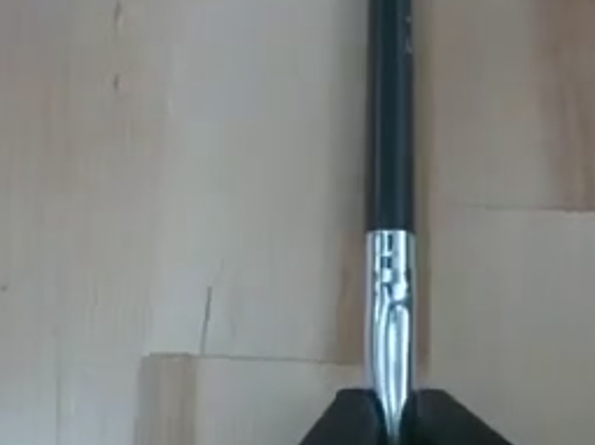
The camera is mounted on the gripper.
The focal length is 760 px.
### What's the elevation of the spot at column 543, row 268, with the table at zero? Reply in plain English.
It's 0 millimeters up.

